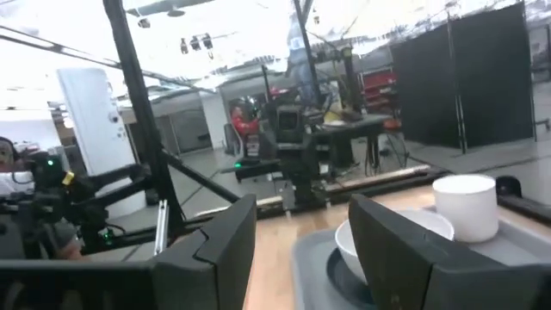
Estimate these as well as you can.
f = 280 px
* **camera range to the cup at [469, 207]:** 0.42 m
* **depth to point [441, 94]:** 3.68 m
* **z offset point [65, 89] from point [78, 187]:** 2.86 m
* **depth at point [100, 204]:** 0.82 m
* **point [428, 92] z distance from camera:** 3.80 m
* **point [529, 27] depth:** 3.37 m
